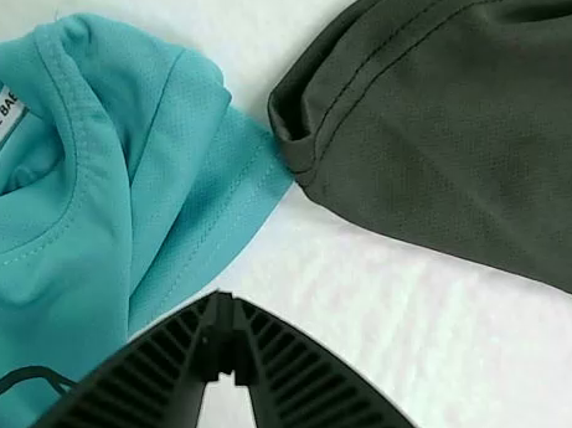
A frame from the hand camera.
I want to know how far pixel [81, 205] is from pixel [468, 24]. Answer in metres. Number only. 0.137
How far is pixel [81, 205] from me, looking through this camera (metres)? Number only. 0.182
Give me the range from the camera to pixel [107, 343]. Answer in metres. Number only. 0.188
